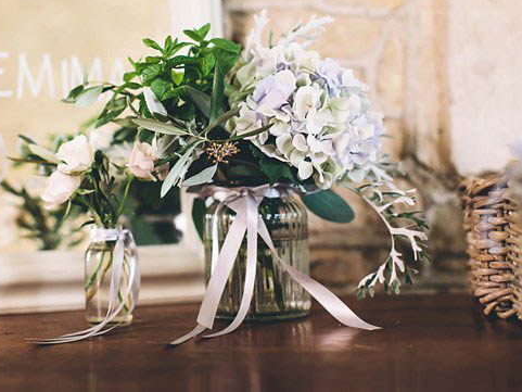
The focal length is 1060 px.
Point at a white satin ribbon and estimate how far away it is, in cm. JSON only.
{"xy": [229, 255], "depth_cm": 101.2}
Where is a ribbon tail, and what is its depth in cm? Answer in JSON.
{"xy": [247, 270], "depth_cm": 101.2}
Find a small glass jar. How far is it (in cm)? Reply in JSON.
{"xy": [268, 267], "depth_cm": 105.2}
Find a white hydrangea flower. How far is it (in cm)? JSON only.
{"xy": [307, 108], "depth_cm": 100.2}
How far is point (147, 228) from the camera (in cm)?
120.6
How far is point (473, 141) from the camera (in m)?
1.24
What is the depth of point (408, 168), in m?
1.25
